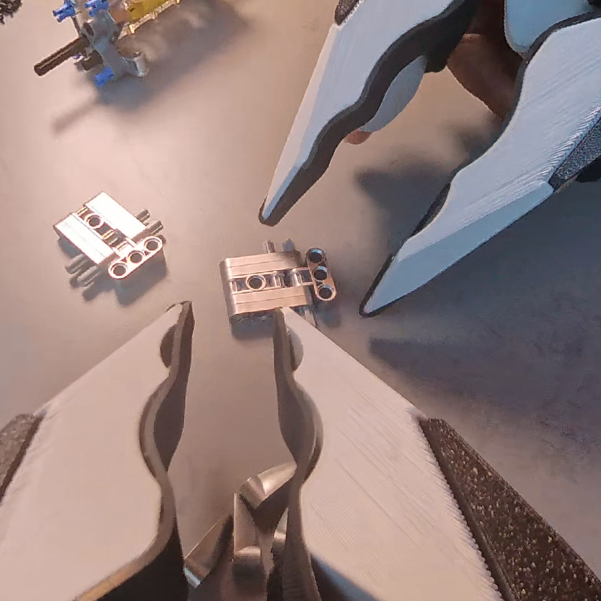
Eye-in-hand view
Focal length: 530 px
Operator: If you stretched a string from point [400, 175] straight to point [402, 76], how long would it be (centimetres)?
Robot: Around 4.4 cm, point to point.
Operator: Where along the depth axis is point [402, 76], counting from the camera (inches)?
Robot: Around 8.1 in.
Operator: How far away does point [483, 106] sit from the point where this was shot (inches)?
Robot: Its depth is about 10.6 in.
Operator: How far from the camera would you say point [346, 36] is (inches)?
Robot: Point [346, 36] sits about 7.1 in away.
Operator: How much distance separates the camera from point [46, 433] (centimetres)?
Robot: Point [46, 433] sits about 8.5 cm away.
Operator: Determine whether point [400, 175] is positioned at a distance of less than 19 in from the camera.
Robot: yes
